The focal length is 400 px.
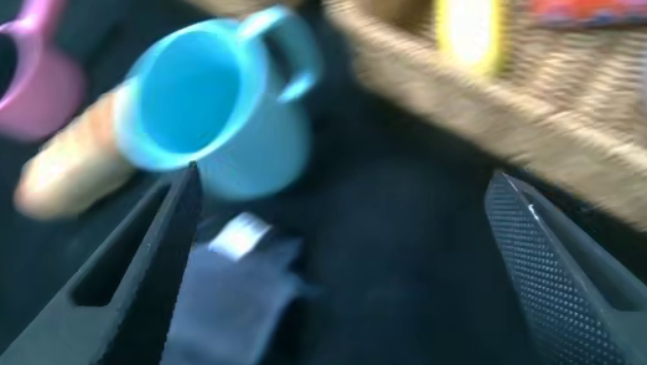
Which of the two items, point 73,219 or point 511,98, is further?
point 73,219

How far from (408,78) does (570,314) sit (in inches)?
6.52

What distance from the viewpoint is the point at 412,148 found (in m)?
0.254

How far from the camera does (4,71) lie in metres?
0.350

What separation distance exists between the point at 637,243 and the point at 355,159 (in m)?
0.157

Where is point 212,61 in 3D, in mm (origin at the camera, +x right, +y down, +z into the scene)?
(-62, -68, 228)

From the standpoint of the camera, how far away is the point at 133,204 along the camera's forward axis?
313mm

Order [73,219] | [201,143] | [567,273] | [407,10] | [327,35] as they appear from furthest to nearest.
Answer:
[73,219], [327,35], [407,10], [201,143], [567,273]

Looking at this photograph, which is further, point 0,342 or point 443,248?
point 0,342

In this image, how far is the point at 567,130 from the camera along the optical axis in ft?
0.558

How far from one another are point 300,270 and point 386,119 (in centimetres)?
11.1

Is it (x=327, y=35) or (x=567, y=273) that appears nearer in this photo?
(x=567, y=273)

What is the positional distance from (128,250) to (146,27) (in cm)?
33.7

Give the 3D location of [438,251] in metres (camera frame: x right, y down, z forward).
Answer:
(0.066, 0.040, 0.231)

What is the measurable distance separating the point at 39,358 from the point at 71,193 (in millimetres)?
277

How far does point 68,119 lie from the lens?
364mm

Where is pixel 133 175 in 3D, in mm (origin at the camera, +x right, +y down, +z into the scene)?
(-153, -5, 320)

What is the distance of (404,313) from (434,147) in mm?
101

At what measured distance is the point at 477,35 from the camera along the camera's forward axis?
0.221m

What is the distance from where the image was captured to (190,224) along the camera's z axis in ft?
0.368

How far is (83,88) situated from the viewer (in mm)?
371

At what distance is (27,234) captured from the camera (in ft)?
1.114

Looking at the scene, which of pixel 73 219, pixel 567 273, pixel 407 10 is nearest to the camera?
pixel 567 273
